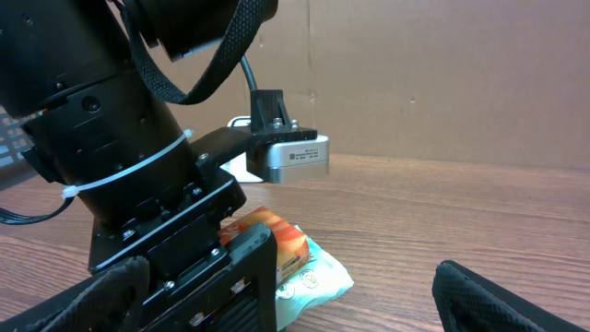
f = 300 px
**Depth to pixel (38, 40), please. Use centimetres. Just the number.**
10.9

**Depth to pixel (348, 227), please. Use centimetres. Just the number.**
40.9

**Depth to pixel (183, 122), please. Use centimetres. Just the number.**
73.0

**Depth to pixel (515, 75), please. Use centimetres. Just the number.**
48.4

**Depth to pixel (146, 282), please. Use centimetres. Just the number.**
9.6

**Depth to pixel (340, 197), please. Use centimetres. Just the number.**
47.8

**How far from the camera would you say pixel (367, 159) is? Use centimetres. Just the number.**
60.2

